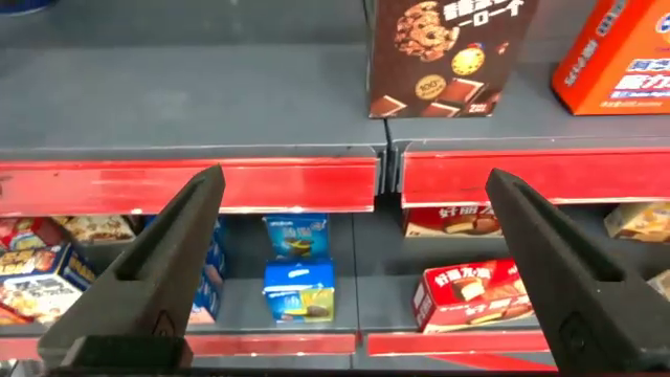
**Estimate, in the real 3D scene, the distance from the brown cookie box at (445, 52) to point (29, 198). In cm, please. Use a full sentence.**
Going straight from the brown cookie box at (445, 52) to point (29, 198) covers 28 cm.

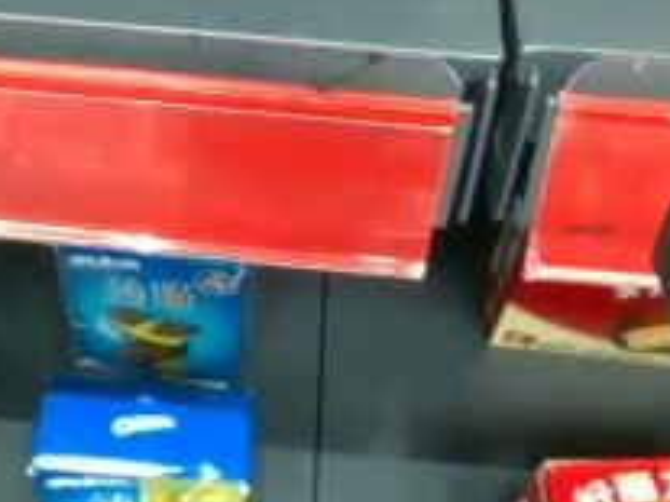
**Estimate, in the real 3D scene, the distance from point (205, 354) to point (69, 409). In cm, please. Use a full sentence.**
Going straight from point (205, 354) to point (69, 409) covers 11 cm.

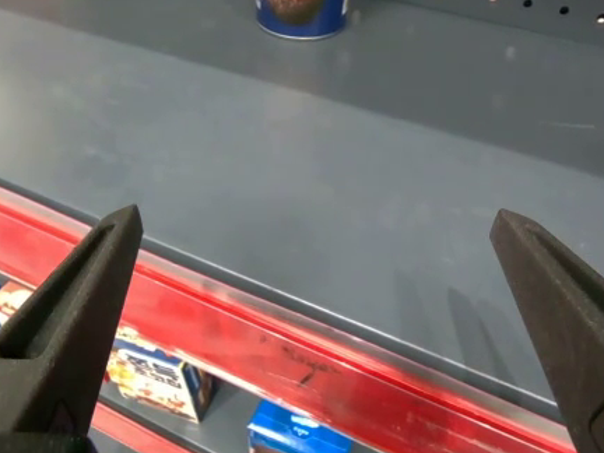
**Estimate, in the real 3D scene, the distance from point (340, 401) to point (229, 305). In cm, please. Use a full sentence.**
Going straight from point (340, 401) to point (229, 305) covers 6 cm.

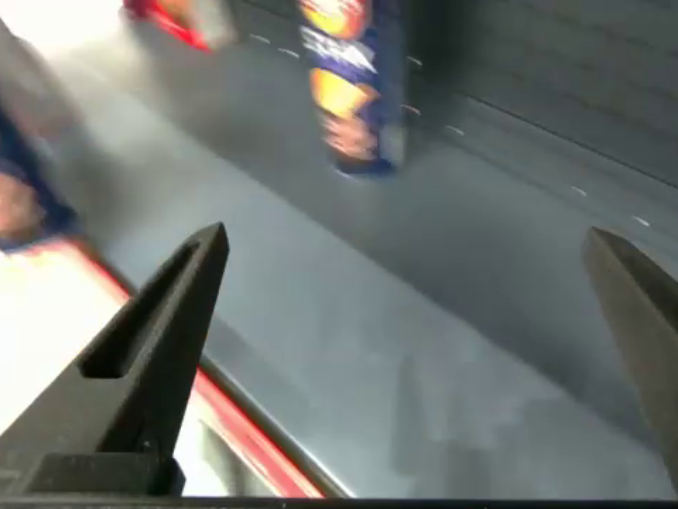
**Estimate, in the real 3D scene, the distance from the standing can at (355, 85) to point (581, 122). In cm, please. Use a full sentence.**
Going straight from the standing can at (355, 85) to point (581, 122) covers 18 cm.

